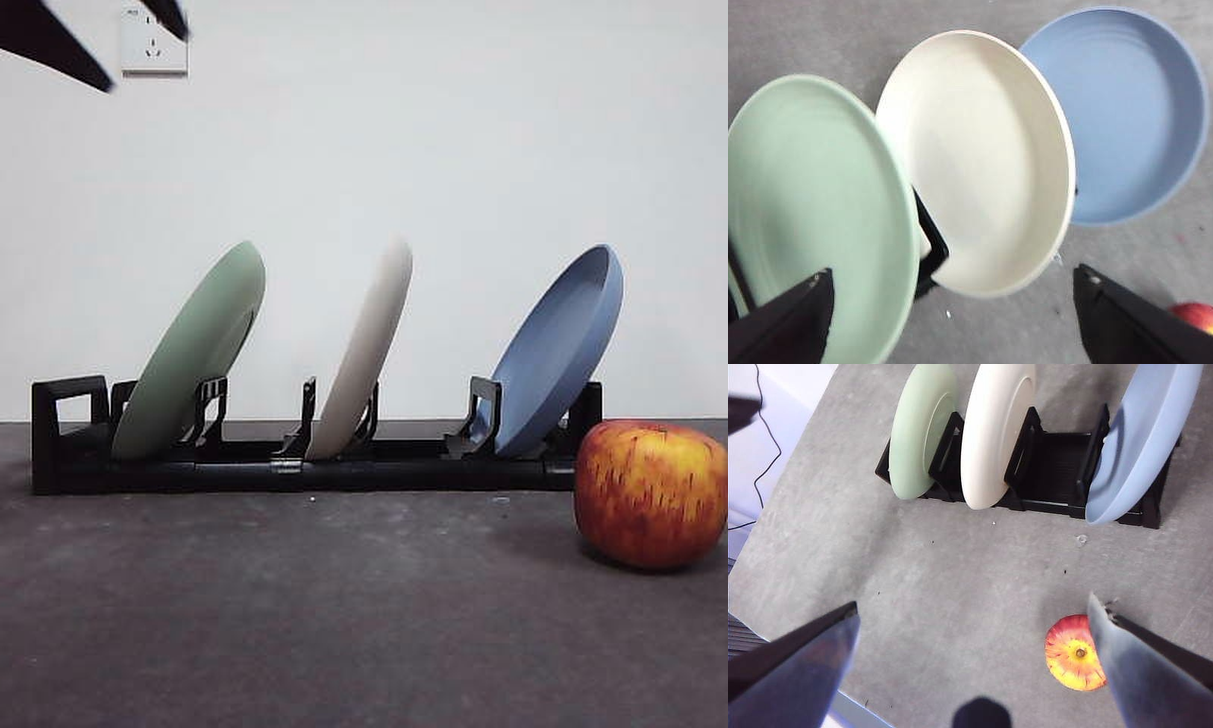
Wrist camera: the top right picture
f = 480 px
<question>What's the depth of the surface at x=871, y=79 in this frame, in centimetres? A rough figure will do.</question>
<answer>The surface at x=871, y=79 sits about 53 cm away.</answer>
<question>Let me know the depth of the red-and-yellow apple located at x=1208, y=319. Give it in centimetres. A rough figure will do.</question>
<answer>Depth: 43 cm.</answer>
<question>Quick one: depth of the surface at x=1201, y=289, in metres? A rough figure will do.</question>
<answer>Maybe 0.52 m.</answer>
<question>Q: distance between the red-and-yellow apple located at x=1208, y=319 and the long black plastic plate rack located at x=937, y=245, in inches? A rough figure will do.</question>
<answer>About 10 in, straight-line.</answer>
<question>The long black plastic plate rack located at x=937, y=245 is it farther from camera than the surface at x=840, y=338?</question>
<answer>yes</answer>
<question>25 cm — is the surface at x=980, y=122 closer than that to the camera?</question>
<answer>no</answer>
